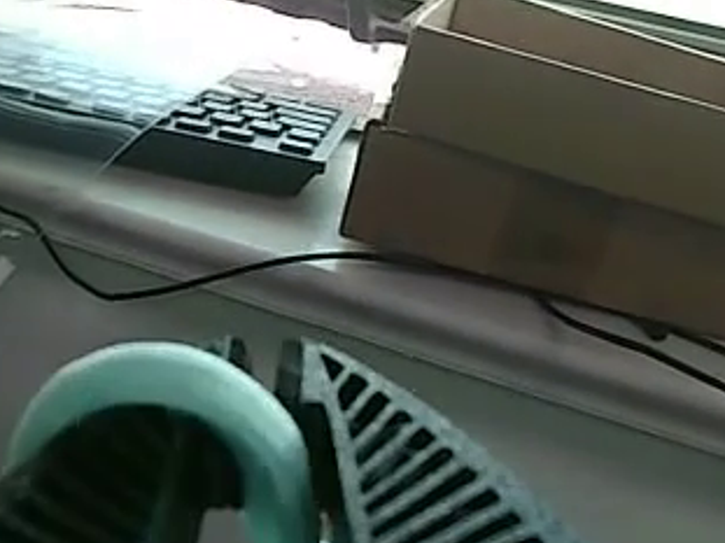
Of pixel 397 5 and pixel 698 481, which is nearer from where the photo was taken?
pixel 698 481

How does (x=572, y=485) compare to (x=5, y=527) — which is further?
(x=572, y=485)

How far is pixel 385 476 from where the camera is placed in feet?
0.349

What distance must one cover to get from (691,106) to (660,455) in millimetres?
118

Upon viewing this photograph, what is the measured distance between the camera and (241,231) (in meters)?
0.381

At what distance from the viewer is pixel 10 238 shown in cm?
40.8

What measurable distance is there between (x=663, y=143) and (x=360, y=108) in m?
0.183

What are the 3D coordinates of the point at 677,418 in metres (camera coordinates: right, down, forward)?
(0.102, 0.048, 0.351)

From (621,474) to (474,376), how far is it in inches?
2.36

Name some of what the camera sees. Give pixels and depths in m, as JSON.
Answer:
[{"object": "cardboard box", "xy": [581, 171], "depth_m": 0.349}, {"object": "keyboard", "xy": [234, 124], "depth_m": 0.422}]

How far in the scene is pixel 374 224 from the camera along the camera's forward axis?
0.369 metres

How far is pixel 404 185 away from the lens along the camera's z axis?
361 mm

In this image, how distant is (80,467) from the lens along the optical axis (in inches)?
4.19

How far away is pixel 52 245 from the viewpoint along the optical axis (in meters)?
0.402

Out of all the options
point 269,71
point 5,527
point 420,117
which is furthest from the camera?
point 269,71

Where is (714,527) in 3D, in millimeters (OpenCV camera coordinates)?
(119, 86, 368)

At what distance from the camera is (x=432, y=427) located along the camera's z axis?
0.114 metres

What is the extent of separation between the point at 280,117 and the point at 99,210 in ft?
0.312
